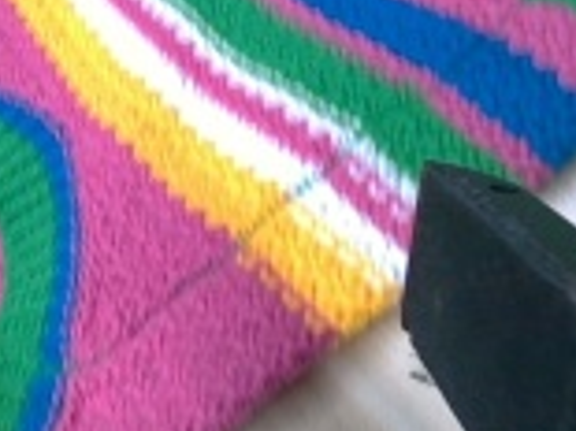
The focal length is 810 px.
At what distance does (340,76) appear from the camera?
17.6 cm

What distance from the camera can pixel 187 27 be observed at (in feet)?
0.625

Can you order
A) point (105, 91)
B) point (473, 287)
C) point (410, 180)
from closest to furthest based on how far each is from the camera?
point (473, 287) → point (410, 180) → point (105, 91)

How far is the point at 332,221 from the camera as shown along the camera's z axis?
161 millimetres

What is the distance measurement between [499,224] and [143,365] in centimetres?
8.7

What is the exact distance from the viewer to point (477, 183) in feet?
0.317

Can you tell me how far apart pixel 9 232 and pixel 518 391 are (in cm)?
12.3

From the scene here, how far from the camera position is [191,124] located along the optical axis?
17.8cm

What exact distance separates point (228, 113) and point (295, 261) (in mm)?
39

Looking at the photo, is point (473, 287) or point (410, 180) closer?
point (473, 287)

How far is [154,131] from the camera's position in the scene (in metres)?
0.178

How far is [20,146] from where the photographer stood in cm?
18.4

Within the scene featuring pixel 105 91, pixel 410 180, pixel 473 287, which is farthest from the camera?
pixel 105 91

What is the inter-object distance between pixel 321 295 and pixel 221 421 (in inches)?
1.15

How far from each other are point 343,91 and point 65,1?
0.081 meters

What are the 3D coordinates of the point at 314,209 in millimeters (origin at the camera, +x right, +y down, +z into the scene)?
(4, -1, 163)

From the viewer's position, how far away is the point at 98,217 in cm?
16.9

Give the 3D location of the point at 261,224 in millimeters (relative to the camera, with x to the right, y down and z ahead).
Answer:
(-6, 2, 163)

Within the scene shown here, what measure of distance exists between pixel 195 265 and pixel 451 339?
0.073 m

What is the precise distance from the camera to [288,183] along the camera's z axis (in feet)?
0.544

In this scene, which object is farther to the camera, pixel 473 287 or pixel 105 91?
pixel 105 91

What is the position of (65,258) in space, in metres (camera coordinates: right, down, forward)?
(-0.047, 0.009, 0.166)
